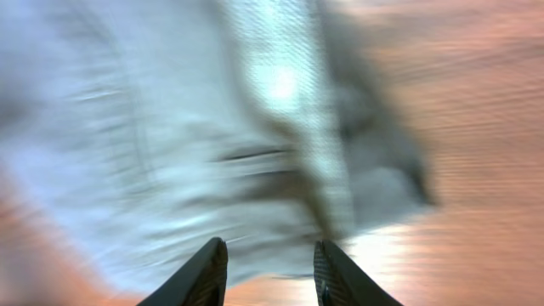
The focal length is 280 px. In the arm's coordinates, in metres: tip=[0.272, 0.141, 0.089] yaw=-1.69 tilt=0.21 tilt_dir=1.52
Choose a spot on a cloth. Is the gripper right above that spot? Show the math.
Cloth: at (144, 156)
Where the gripper would land: (301, 142)
Gap right in the picture ~ -0.120 m
Gap up in the picture ~ -0.022 m
Picture right, in the arm's axes = (cos(yaw), sin(yaw)) = (cos(-1.69), sin(-1.69)) = (-0.119, -0.993)
Picture up, in the arm's axes = (-sin(yaw), cos(yaw)) = (0.993, -0.119)
Move = gap right * picture right + gap up * picture up = -0.120 * (-0.119, -0.993) + (-0.022) * (0.993, -0.119) = (-0.008, 0.122) m
New position = tip + move = (0.272, 0.141) + (-0.008, 0.122) = (0.264, 0.263) m
Length of the move = sqrt((-0.008)**2 + 0.122**2) = 0.122 m
Lined up (within 0.02 m)? 0.122 >= 0.02, so no
